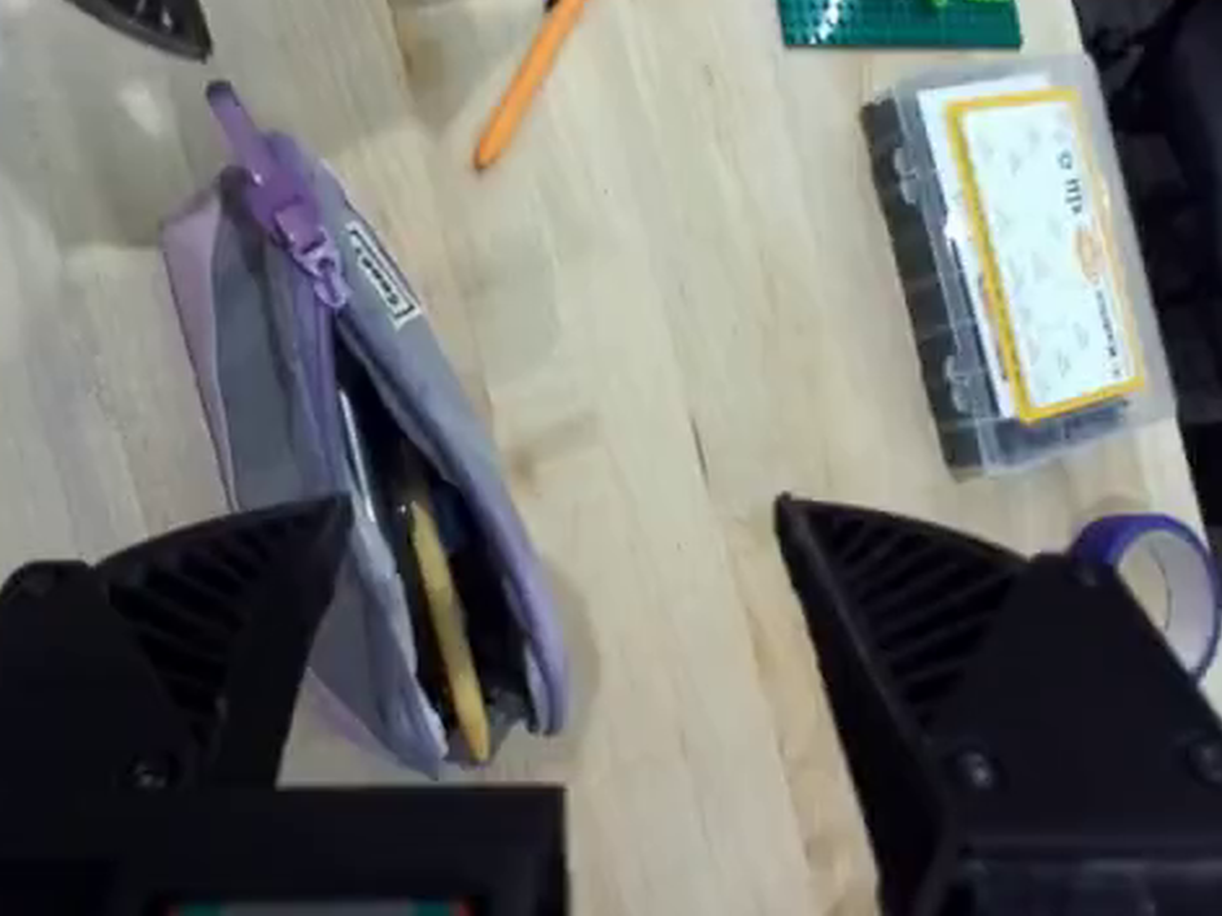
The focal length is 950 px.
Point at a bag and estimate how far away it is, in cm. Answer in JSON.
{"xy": [442, 642], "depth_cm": 32.9}
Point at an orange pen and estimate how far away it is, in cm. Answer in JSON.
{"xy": [509, 99], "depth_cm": 39.7}
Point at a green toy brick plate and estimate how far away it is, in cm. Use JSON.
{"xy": [873, 19], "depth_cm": 48.4}
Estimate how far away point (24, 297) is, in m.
0.326
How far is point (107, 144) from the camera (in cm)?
34.1
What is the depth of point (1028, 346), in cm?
46.0
